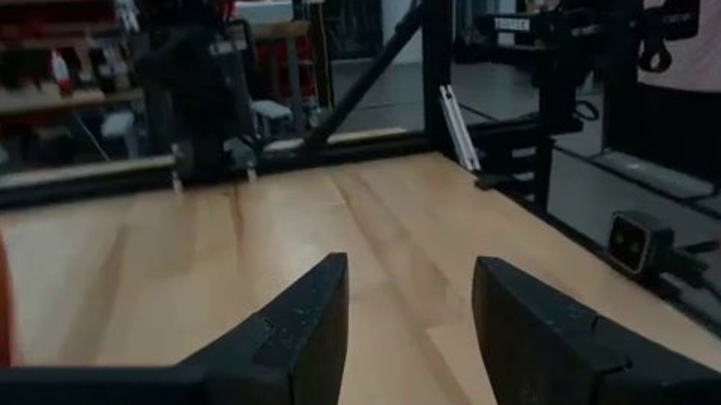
I need to know: is the spot at (159, 264) nearer the camera than the spot at (382, 381) is? Yes or no? -> No
Tell me how far into the scene the spot at (514, 53) sits, measured from the camera. -> 82.3 cm
Need the closer of the spot at (412, 329) and the spot at (119, 299) to the camera. -> The spot at (412, 329)
